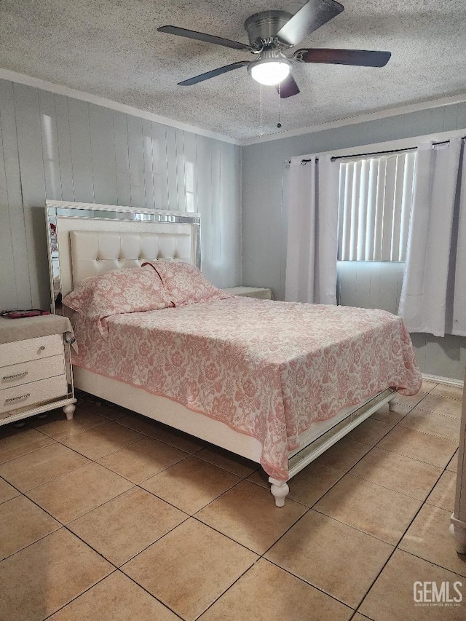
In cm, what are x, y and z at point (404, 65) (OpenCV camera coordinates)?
(117, -167, 276)

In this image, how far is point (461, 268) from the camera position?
3365 mm

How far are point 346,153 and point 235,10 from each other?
2.16 meters

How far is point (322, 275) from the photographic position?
4.18 m

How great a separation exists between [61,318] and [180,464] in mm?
1307

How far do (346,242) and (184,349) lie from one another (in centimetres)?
248

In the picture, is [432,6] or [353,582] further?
[432,6]

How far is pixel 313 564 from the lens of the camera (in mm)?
1583

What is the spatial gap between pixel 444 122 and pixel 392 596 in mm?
3514

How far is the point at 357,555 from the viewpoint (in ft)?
5.35

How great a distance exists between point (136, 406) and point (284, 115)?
9.80 feet

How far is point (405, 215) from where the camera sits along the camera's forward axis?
372 centimetres

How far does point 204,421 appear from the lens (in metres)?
2.23

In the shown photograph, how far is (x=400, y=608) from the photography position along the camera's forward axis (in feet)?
4.55

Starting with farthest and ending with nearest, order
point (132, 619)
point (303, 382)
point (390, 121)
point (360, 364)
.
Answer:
1. point (390, 121)
2. point (360, 364)
3. point (303, 382)
4. point (132, 619)

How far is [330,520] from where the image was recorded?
1841mm

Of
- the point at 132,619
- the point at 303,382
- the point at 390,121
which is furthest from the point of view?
the point at 390,121

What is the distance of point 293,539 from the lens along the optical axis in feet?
5.64

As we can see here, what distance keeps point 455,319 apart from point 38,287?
343 cm

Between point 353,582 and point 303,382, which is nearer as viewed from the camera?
point 353,582

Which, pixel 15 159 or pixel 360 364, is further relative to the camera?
pixel 15 159

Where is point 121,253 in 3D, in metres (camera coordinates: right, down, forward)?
(-0.97, -0.50, 3.54)

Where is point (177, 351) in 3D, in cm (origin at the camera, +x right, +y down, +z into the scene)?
(-32, 23, 234)
